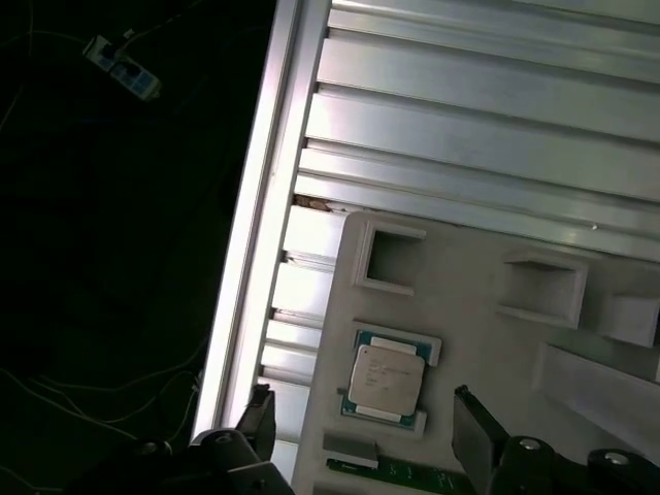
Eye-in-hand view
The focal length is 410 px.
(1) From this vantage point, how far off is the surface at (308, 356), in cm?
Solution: 27.8
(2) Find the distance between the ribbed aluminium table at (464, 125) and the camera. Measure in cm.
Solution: 27.7
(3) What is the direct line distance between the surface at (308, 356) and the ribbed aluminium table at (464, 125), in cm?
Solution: 19.0
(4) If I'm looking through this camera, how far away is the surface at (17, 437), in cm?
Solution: 114.7
